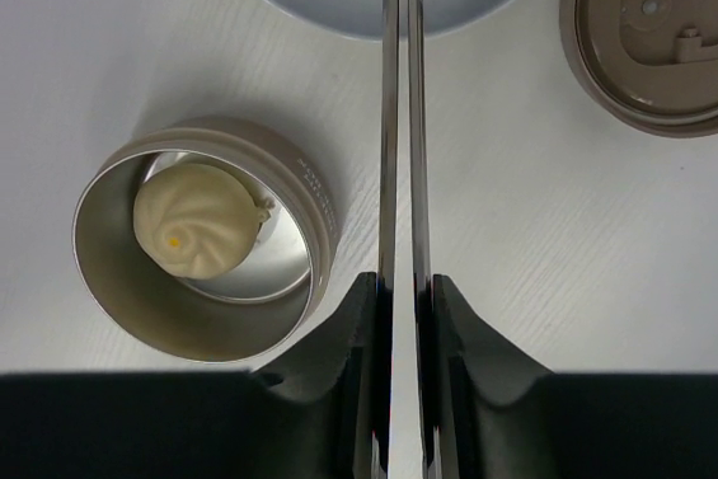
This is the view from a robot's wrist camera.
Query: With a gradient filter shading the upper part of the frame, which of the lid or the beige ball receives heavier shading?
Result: the lid
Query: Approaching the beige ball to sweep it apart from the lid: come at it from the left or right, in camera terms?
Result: right
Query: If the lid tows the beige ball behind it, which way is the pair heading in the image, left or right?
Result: right
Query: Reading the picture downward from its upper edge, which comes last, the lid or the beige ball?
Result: the beige ball
